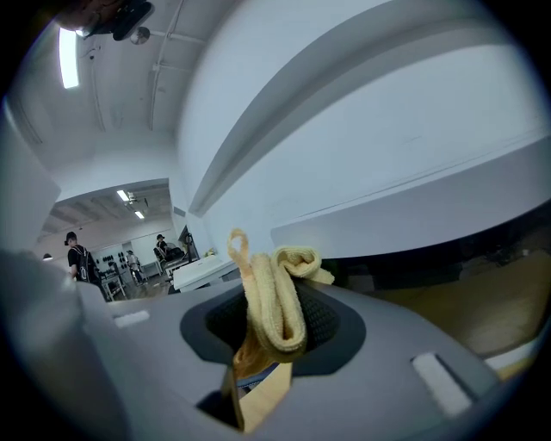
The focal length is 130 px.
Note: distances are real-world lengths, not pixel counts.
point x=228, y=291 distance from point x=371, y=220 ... 3.9 in
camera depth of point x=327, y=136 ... 17.6 in
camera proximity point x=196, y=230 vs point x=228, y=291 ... point x=228, y=291
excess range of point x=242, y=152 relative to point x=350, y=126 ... 17.3 in
